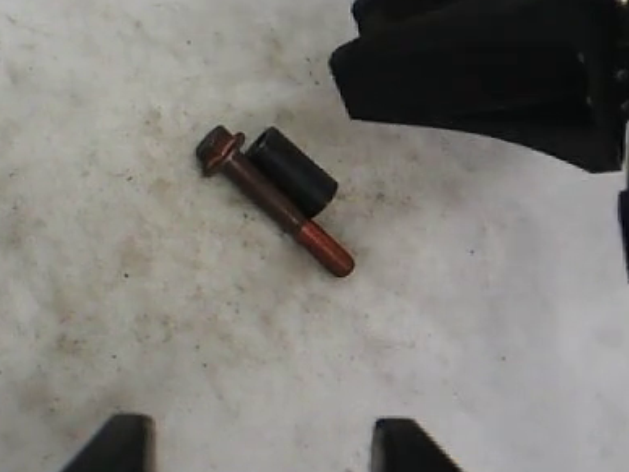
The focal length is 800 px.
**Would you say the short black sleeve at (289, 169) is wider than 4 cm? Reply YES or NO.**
NO

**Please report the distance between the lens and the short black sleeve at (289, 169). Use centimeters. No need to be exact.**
The depth is 29 cm.

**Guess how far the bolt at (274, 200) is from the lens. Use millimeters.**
It's about 286 mm away.

